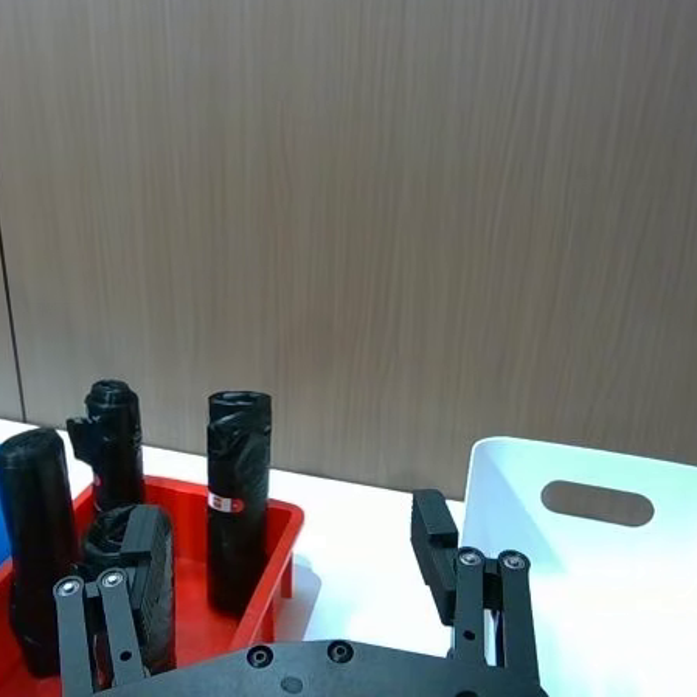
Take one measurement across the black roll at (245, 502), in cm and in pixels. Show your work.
Actual size ≈ 4.1 cm
Edges: (208, 502), (266, 502)
Size in pixels = 266 - 208 = 58 px
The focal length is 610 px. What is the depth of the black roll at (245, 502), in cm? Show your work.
Distance from the camera = focal length × actual size / size in pixels = 610 × 4.1 / 58 = 43.1 cm
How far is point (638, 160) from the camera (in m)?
0.465
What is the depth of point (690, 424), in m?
0.511
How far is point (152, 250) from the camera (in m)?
0.619
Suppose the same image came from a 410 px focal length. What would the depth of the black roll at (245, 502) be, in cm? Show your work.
Distance from the camera = focal length × actual size / size in pixels = 410 × 4.1 / 58 = 29.0 cm
